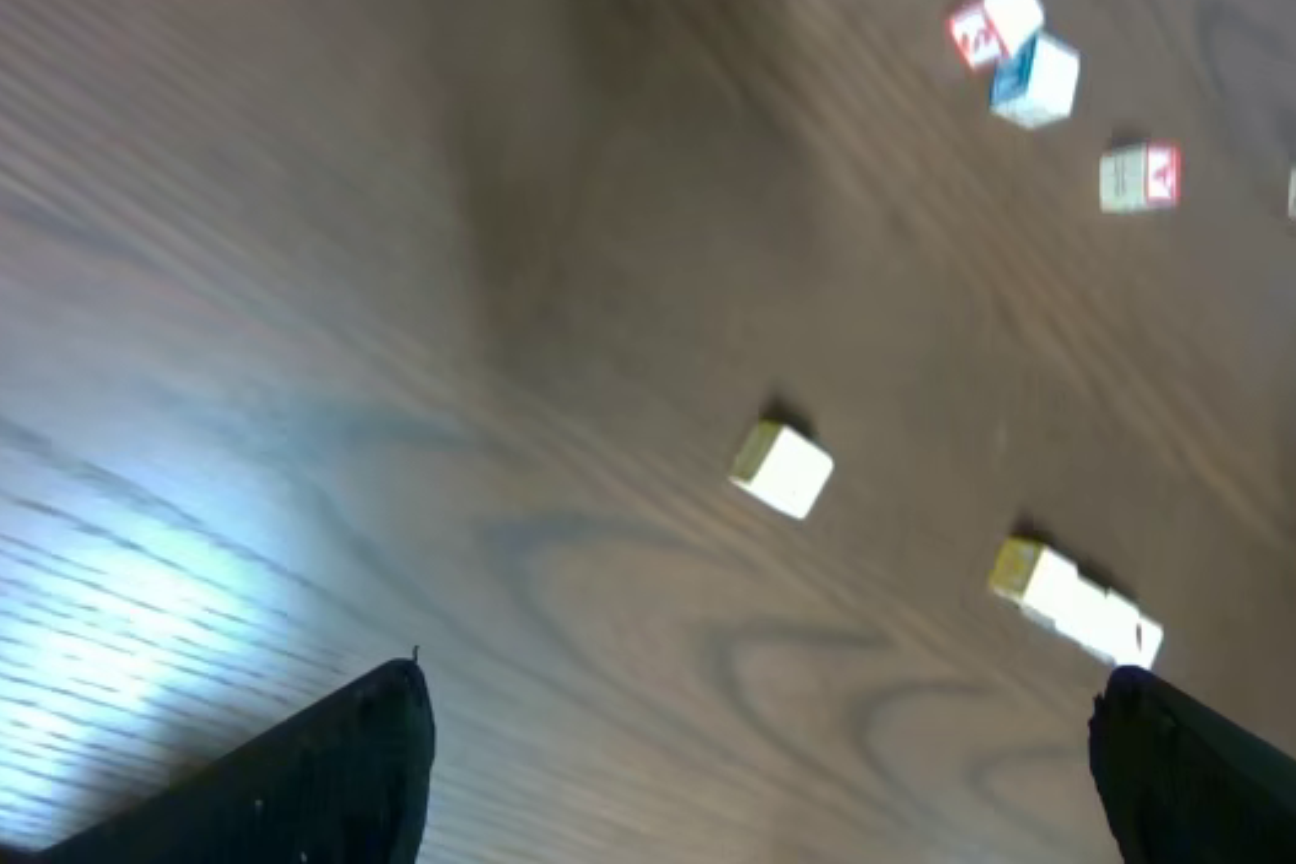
Query: The block located at (784, 467) — how wide is it in reality?
Options: 3.8 cm | 2.1 cm | 1.1 cm
Result: 3.8 cm
Query: Tell me how far into the scene the block located at (784, 467) sits, measured from the camera.
Options: 23.1 cm | 34.9 cm
Result: 34.9 cm
